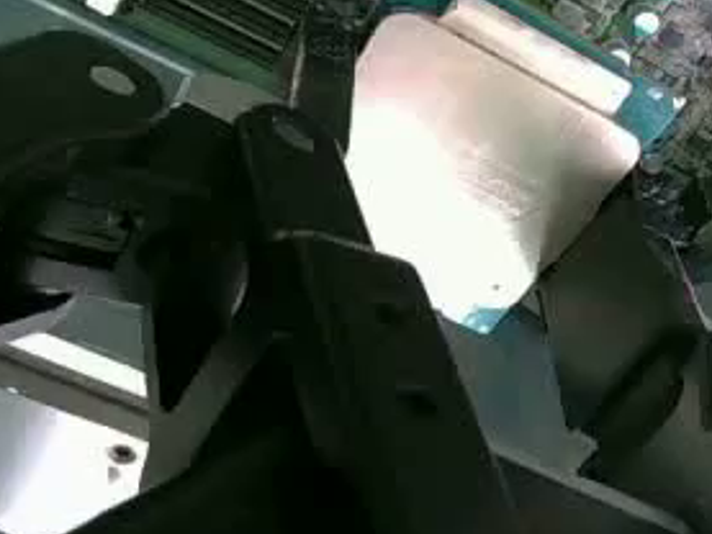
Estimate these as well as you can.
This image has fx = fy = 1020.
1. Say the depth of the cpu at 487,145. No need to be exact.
0.15m
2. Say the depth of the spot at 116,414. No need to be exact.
0.22m
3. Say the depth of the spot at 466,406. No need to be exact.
0.08m
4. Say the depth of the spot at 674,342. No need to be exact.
0.12m
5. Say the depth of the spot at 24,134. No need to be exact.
0.09m
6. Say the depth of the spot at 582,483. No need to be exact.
0.09m
